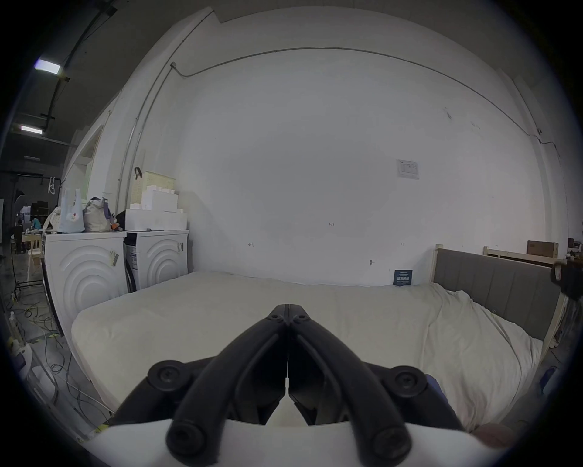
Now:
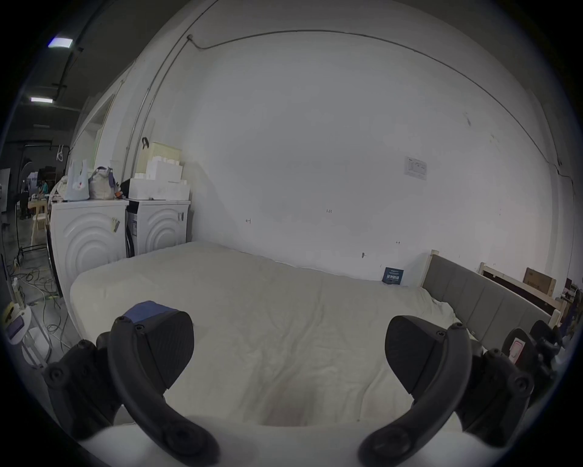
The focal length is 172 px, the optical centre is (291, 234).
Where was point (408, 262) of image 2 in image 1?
[415, 261]
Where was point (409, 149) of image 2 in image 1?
[398, 152]
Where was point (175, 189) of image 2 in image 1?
[172, 219]
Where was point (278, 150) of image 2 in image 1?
[273, 170]
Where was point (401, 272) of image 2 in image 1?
[410, 272]
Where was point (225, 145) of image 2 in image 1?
[219, 171]
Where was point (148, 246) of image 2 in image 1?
[149, 280]
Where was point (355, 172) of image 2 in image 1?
[350, 182]
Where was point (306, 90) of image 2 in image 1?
[292, 108]
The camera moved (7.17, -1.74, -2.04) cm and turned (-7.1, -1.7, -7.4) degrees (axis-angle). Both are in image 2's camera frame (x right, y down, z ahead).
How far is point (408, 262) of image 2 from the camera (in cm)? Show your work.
In image 1: (415, 261)
Lens distortion: too large to triangulate
Depth by eye ~ 120.4 cm
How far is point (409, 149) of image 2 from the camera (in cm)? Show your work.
In image 1: (398, 152)
Lens distortion: too large to triangulate
Depth by eye ~ 109.4 cm
